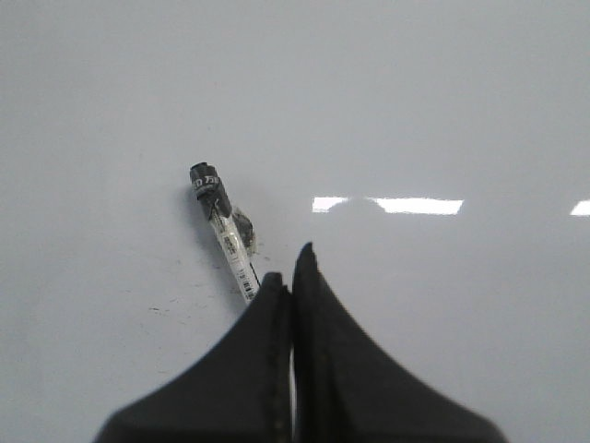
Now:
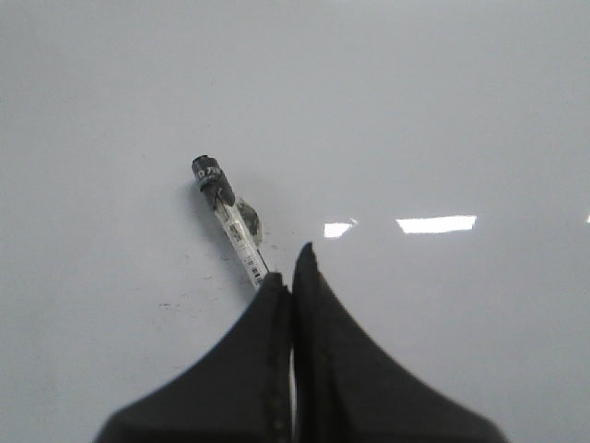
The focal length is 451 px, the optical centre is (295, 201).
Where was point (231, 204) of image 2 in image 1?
[227, 215]
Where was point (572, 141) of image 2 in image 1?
[572, 173]
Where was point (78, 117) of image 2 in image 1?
[74, 110]
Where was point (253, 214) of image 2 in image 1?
[248, 225]
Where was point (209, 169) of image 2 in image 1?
[207, 178]
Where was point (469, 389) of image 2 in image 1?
hidden
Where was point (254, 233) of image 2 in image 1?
[248, 245]
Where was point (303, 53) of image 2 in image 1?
[311, 61]
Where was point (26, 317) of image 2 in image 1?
[12, 312]
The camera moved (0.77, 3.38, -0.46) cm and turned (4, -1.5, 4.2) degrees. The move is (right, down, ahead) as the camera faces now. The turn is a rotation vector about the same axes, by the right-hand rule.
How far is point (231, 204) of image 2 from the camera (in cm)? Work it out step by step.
In image 1: (227, 215)
Lens distortion: small
Without the rotation = (227, 215) rotated by (-4, 1.5, -4.2) degrees = (241, 251)
Shift in y = 251 - 204 = 47 px
Pixels from centre = 251 - 201 = 50 px
Depth = (focal length * move down - pixels from centre * move ahead) / shift = (451 * 3.38 - 50 * (-0.46)) / 47 = (1524.38 - (-23)) / 47 = 1547.38 / 47 = 32.9 cm
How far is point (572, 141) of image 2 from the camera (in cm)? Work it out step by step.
In image 1: (572, 173)
Lens distortion: small
Without the rotation = (572, 173) rotated by (-4, 1.5, -4.2) degrees = (586, 183)
Shift in y = 183 - 141 = 42 px
Pixels from centre = 183 - 201 = -18 px
Depth = (focal length * move down - pixels from centre * move ahead) / shift = (451 * 3.38 - (-18) * (-0.46)) / 42 = (1524.38 - 8.28) / 42 = 1516.1 / 42 = 36.1 cm
